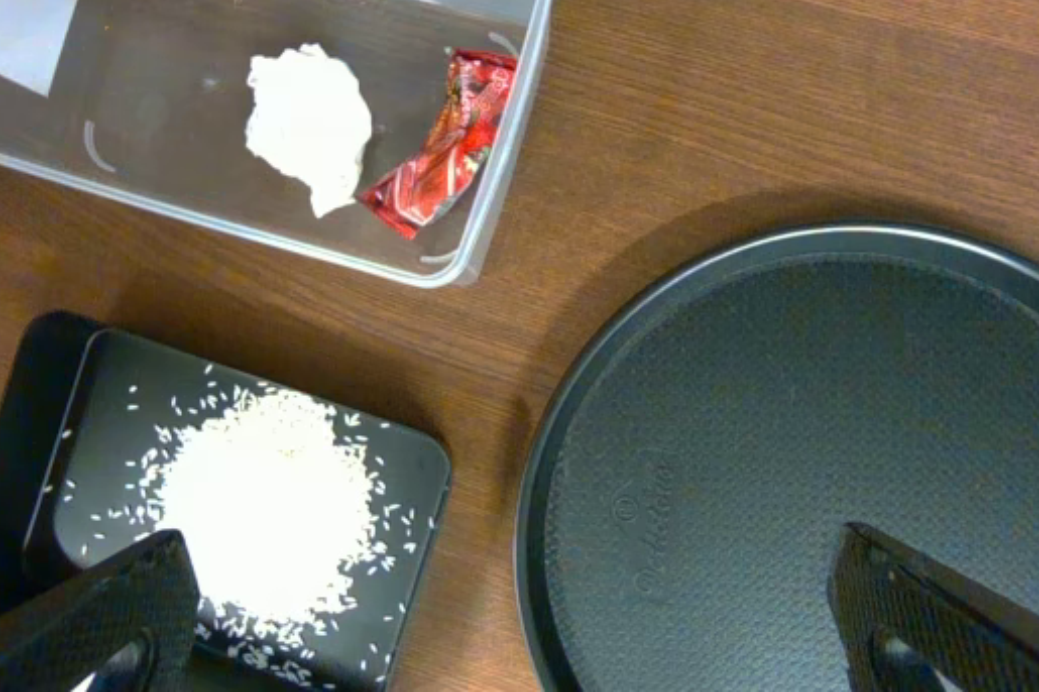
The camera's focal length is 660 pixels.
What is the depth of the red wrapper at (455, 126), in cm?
38.2
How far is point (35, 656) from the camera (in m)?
0.065
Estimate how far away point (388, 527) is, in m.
0.391
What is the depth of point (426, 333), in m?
0.401
